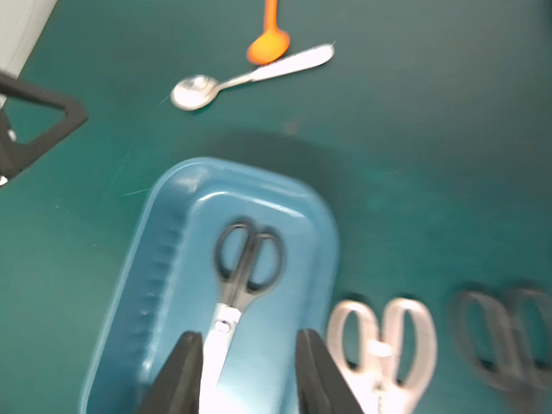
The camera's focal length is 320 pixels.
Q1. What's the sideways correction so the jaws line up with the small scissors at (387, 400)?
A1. right: 12.4 centimeters

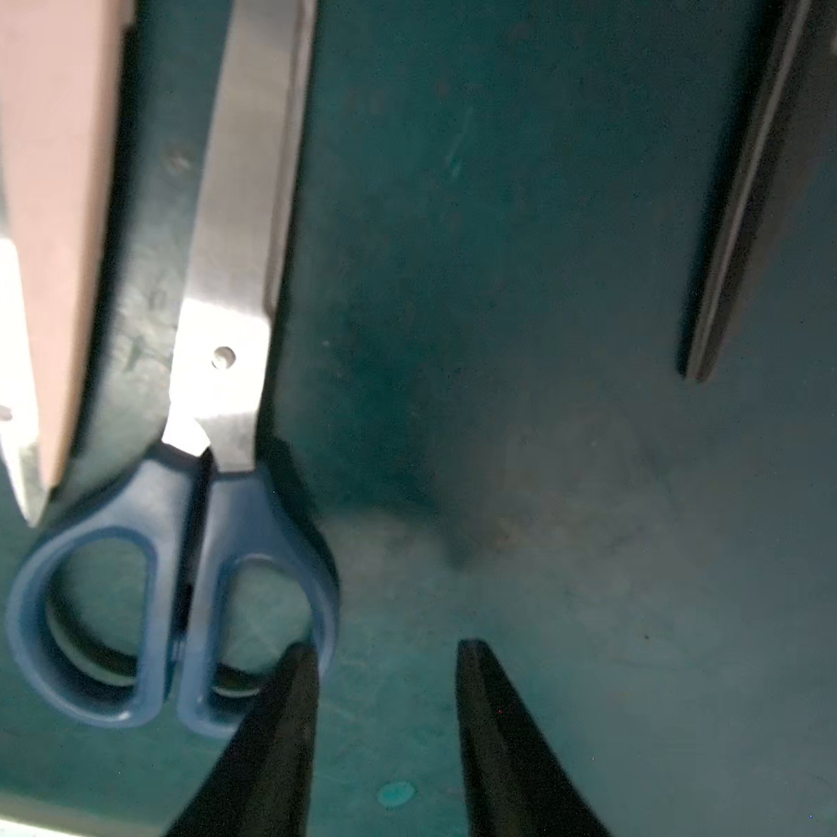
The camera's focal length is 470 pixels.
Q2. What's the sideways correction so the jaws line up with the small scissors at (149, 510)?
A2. left: 4.3 centimeters

